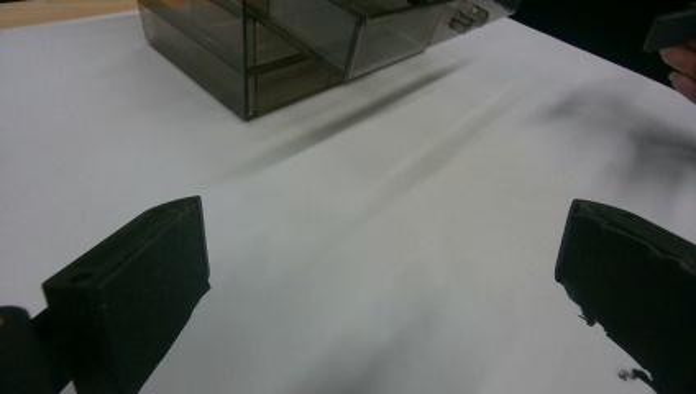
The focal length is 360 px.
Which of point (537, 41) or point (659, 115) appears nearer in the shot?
point (659, 115)

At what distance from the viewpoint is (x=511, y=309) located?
18.6 centimetres

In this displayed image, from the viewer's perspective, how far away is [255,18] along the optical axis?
20.1 cm

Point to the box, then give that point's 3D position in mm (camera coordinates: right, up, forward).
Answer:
(304, 45), at (-23, 81, 188)

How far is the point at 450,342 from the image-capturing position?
6.59 inches

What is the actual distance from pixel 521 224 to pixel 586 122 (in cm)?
19.0

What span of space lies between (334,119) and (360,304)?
0.497ft

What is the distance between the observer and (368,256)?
19.3 centimetres

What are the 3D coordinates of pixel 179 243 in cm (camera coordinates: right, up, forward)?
(-3.5, -1.0, 7.5)

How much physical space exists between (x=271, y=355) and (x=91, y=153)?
0.16m

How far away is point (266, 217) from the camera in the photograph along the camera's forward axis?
0.650 ft

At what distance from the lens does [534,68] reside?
415mm

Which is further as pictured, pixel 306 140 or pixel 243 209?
pixel 306 140

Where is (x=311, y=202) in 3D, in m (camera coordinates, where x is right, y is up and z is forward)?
(-0.022, -0.003, 0.212)

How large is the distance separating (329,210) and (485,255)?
0.311 ft

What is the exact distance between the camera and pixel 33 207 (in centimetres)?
17.6

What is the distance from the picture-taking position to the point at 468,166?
0.26 metres

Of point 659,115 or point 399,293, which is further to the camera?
point 659,115
